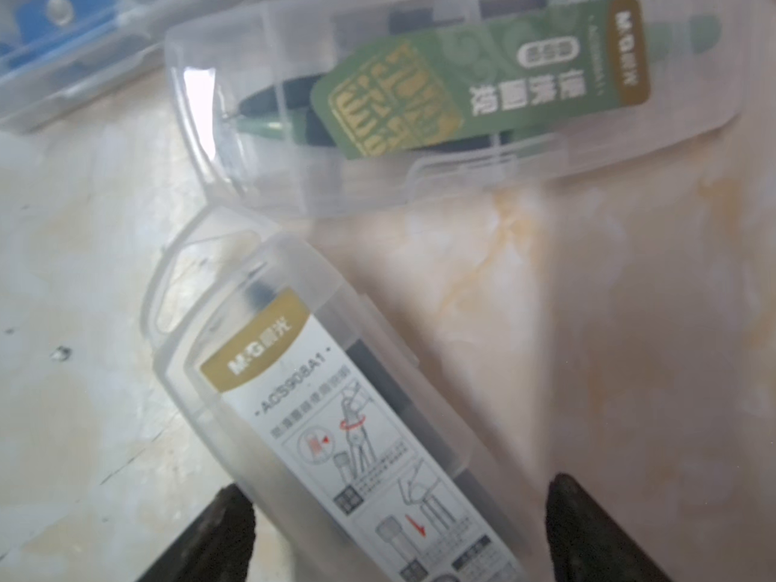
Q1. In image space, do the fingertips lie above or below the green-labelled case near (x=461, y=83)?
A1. below

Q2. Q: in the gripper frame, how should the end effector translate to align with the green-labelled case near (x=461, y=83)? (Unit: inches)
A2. right by 0.5 in / up by 3.3 in

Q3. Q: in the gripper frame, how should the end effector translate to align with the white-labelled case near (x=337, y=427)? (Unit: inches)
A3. left by 0.5 in / up by 1.0 in

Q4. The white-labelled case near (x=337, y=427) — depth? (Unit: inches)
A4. 3.2 in

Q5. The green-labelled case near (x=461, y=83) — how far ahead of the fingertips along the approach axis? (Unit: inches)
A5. 1.3 in

